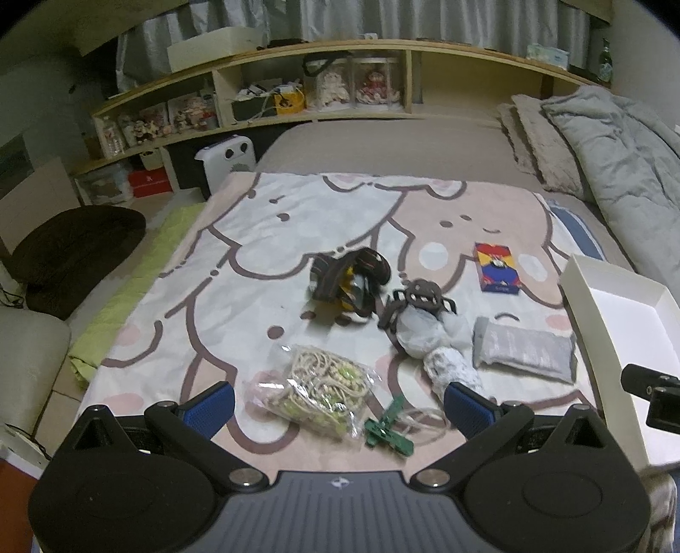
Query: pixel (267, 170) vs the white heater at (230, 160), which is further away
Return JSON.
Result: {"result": "white heater at (230, 160)"}
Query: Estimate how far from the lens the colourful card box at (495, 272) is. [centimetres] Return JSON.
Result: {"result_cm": 39.4}
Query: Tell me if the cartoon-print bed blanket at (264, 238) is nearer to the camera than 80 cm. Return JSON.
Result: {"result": true}
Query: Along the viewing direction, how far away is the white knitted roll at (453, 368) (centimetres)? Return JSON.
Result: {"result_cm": 27.5}
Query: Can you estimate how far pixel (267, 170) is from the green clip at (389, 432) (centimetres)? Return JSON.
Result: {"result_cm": 67.2}
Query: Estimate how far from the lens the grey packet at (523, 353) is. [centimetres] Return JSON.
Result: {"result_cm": 29.9}
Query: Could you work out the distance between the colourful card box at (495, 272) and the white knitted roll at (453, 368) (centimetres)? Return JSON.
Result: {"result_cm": 19.2}
